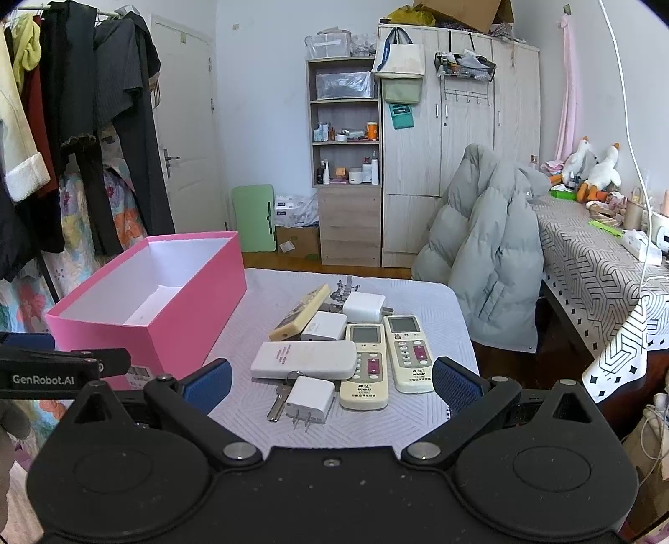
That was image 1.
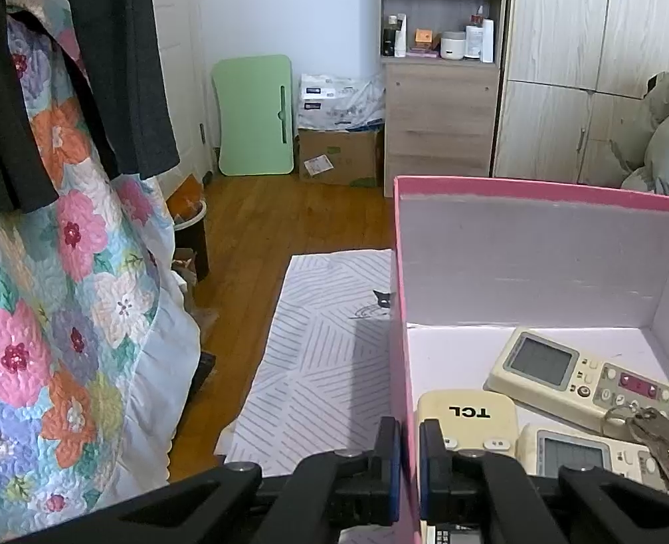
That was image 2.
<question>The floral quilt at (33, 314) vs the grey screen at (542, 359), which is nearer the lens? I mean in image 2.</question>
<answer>grey screen</answer>
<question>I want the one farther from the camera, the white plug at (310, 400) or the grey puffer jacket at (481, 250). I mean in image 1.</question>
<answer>grey puffer jacket</answer>
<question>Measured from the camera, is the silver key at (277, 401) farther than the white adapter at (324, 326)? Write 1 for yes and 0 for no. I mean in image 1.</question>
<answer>0</answer>
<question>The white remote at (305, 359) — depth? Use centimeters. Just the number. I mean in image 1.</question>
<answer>34.8</answer>
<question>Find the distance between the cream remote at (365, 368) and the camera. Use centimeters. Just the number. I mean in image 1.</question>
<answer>34.7</answer>
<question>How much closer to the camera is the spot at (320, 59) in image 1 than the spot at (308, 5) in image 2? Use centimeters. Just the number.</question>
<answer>31.9</answer>
